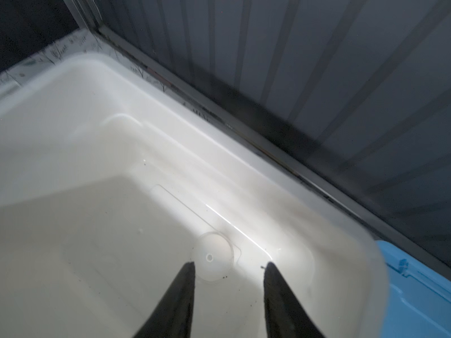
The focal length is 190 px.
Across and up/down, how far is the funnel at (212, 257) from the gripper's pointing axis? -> 2.3 centimeters left, 15.0 centimeters down
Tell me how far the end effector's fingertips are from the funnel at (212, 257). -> 19.9 centimeters
